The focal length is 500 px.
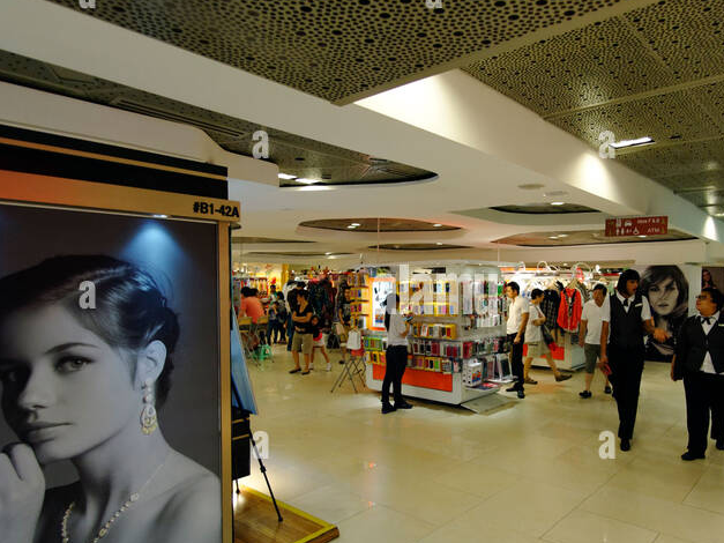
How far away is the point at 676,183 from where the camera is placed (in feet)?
21.8

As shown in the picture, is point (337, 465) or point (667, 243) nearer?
point (337, 465)

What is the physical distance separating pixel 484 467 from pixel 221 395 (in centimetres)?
300

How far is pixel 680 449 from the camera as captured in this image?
5.03 meters

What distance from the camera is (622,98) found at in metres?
3.82

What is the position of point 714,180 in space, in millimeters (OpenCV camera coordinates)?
(4824, -1184, 6393)

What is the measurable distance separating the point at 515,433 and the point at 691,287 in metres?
7.10

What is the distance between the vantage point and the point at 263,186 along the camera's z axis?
5217 mm

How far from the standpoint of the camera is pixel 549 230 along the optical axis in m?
8.42

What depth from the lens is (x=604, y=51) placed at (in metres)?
3.08

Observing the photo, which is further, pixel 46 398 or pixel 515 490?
pixel 515 490

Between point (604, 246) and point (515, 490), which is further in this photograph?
point (604, 246)

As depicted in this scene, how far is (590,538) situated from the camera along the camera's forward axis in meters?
3.19

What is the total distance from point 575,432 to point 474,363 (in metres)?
2.21

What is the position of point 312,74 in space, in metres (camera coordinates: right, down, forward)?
(-0.17, -0.81, 2.39)

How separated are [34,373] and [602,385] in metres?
9.02

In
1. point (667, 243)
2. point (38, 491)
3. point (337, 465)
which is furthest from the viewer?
point (667, 243)

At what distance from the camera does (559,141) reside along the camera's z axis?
4567 millimetres

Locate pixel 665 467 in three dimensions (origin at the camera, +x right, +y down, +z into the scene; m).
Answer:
(3.17, 2.04, 4.51)

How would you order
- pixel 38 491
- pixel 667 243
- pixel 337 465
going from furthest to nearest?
pixel 667 243 > pixel 337 465 > pixel 38 491

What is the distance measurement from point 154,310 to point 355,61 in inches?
63.7

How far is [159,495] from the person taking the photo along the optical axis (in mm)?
2759

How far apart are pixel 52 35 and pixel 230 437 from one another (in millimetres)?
2051
